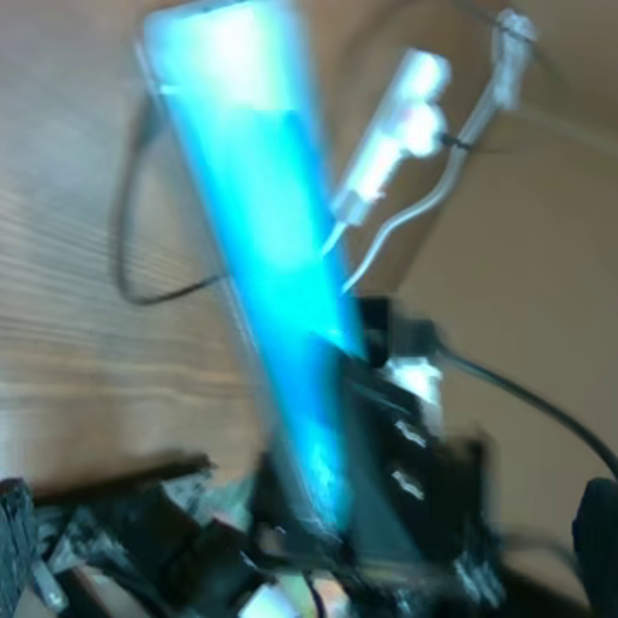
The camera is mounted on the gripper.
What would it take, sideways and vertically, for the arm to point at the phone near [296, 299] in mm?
Left 3 millimeters, up 3 millimeters.
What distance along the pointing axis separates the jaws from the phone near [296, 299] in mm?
Approx. 77 millimeters.
